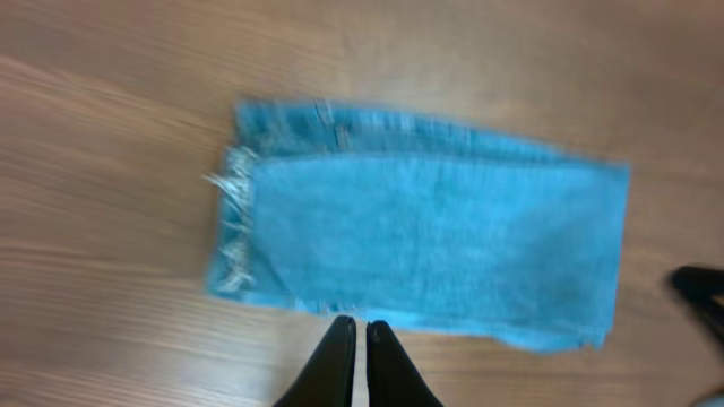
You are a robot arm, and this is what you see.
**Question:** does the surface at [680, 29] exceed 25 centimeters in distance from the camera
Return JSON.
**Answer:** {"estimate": true}

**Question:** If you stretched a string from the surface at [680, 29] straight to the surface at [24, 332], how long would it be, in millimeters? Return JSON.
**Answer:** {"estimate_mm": 806}

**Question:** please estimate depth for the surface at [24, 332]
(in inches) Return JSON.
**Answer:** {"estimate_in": 13.8}

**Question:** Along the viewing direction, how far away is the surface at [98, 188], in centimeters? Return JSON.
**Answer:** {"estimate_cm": 34.9}

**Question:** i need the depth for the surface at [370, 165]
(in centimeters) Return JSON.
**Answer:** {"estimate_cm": 39.6}

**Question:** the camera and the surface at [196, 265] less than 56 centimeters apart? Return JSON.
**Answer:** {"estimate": true}

